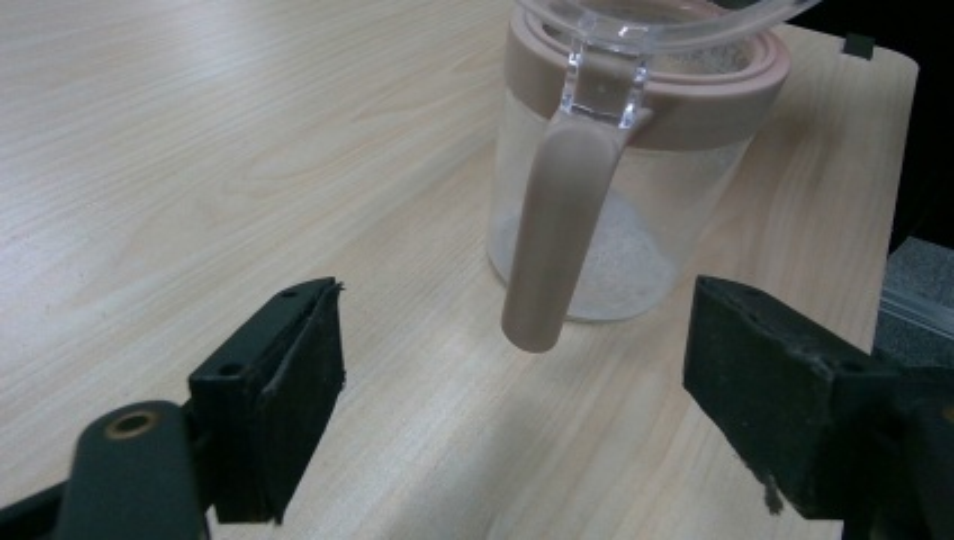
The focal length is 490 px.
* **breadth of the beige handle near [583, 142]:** 17 millimeters
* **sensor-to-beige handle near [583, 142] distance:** 106 millimeters
